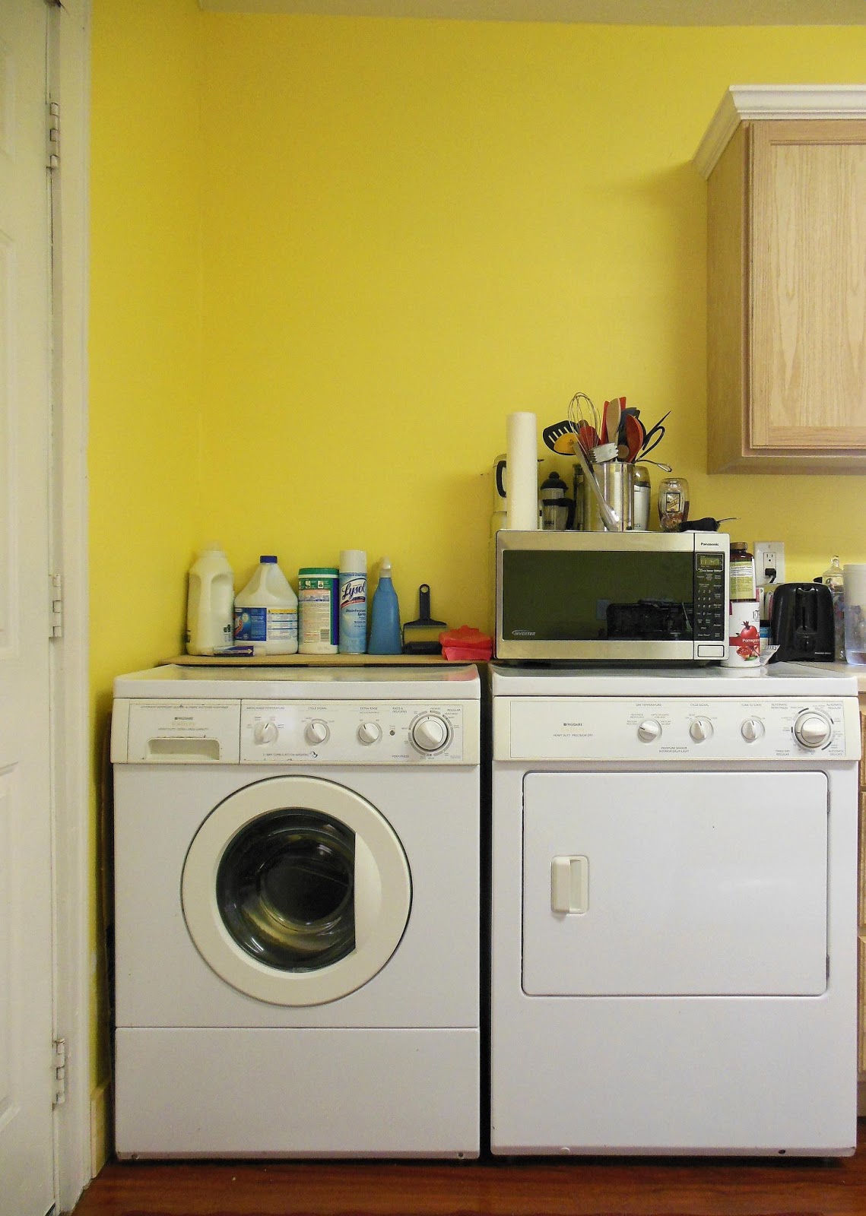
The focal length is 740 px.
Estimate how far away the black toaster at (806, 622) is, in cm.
191.7
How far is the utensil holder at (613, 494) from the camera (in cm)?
180.0
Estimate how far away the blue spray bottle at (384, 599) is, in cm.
200.4
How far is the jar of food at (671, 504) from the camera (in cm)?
199.7
